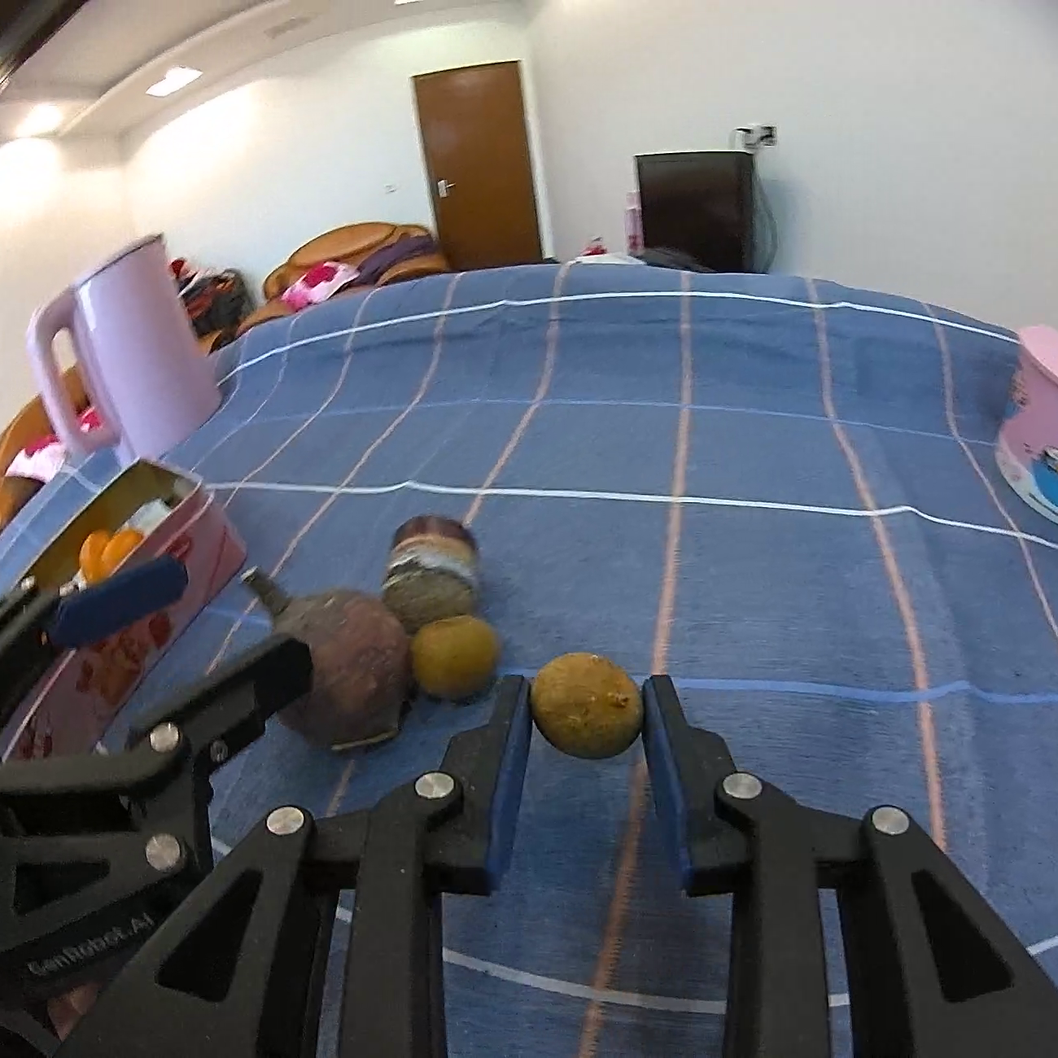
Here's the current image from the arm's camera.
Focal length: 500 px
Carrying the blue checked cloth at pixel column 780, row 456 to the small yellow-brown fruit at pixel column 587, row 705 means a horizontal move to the left in the frame.
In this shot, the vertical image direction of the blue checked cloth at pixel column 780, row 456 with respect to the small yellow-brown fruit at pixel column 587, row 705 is up.
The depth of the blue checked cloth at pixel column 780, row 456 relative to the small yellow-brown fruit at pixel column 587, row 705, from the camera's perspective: farther.
